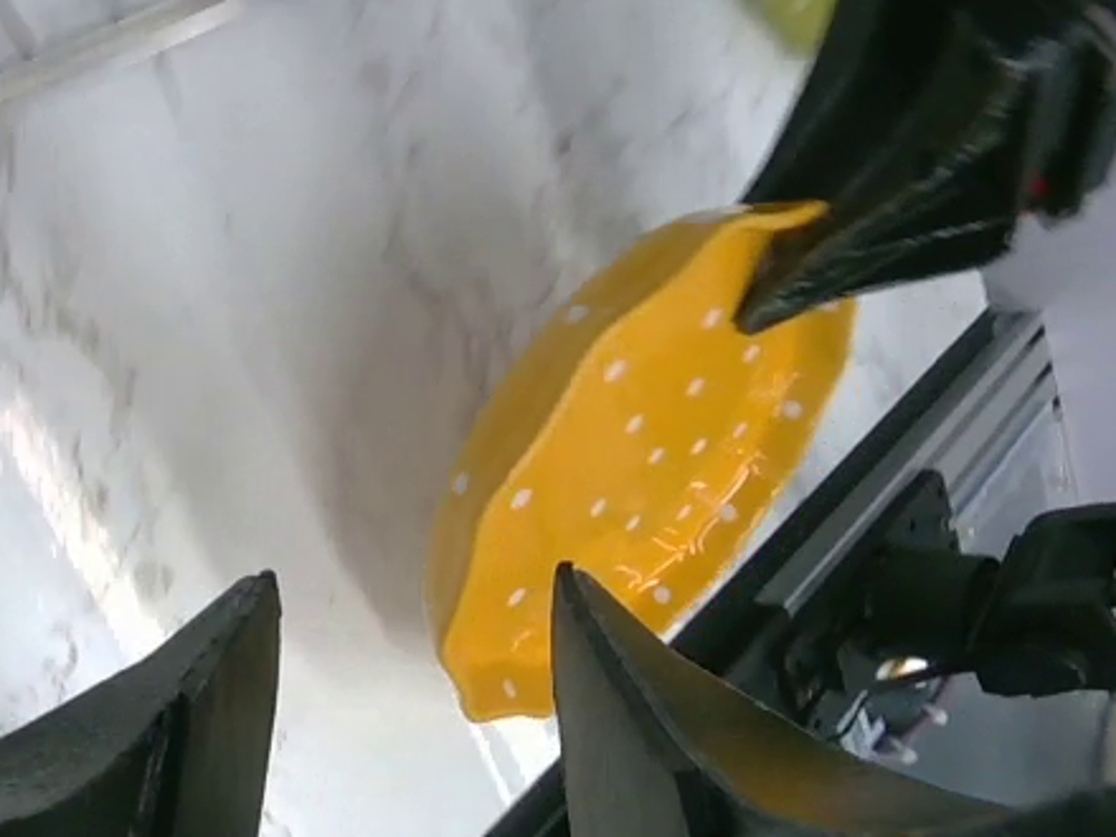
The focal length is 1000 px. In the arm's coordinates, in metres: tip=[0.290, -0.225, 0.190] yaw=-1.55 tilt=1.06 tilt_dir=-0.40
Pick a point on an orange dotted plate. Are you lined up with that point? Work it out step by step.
Orange dotted plate: pixel (642, 434)
Where the gripper would land if lowered straight down: (60, 556)
Error right in the image ≈ 0.164 m
Error up in the image ≈ 0.039 m
Image right, in the arm's axes = (cos(yaw), sin(yaw)) = (cos(-1.55), sin(-1.55)) = (0.021, -1.000)
Image up, in the arm's axes = (-sin(yaw), cos(yaw)) = (1.000, 0.021)
Move = error right × image right + error up × image up = 0.164 × (0.021, -1.000) + 0.039 × (1.000, 0.021) = (0.042, -0.163) m
New position = tip + move = (0.290, -0.225) + (0.042, -0.163) = (0.332, -0.388) m
Length of the move = √(0.042² + (-0.163)²) = 0.168 m
Lined up (within 0.02 m)? 0.168 ≥ 0.02, so no
